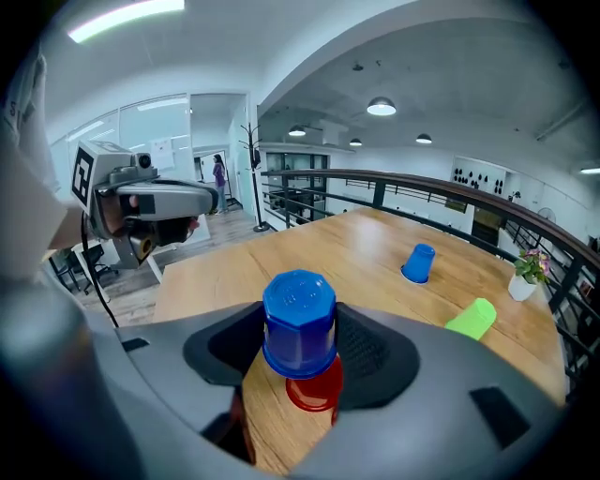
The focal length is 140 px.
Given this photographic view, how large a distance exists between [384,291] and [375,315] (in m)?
0.25

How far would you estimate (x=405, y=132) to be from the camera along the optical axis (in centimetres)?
358.1

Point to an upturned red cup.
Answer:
(314, 387)

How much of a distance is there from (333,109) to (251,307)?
5.70 m

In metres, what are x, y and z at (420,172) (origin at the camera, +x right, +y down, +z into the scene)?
(4.238, -2.290, 3.871)

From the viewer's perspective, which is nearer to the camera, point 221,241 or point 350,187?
point 221,241

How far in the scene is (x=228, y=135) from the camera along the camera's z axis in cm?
335.5

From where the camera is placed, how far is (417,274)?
268 millimetres

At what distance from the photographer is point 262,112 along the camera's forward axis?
79.93 inches

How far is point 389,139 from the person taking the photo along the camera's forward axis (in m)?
4.18

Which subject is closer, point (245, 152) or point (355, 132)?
point (245, 152)

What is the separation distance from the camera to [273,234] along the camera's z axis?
0.51 m

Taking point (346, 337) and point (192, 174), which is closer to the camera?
point (346, 337)

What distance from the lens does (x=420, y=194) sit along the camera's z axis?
13.879ft

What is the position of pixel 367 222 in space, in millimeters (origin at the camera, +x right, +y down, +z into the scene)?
(301, -64, 605)

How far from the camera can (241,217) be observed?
3.20m

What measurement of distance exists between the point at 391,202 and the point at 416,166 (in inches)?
66.42

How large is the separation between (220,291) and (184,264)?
0.611ft
